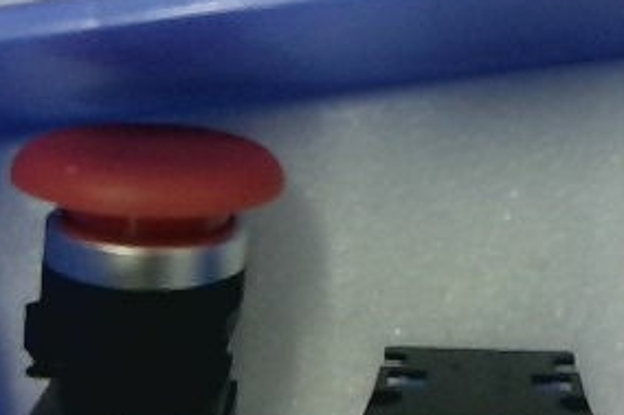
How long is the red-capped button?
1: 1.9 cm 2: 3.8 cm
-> 2
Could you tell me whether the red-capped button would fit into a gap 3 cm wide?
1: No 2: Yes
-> 2
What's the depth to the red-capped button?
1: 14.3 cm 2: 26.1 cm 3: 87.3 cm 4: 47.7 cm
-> 1
